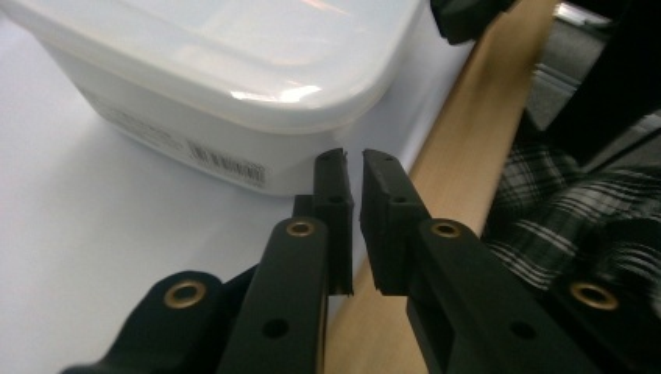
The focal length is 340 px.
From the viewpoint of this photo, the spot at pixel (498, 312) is 5 cm away.
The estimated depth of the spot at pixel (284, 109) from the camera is 8 cm.
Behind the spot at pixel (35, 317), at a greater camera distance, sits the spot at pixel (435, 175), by 6 cm.
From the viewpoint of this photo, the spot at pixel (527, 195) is 26 cm away.
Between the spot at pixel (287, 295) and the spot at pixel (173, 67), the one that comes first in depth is the spot at pixel (287, 295).
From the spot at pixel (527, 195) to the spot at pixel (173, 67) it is 27 cm.
